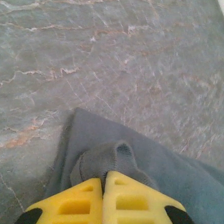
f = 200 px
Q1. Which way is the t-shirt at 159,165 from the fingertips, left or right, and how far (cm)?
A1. 4.9 cm right

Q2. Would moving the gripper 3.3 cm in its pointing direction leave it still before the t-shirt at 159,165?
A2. yes

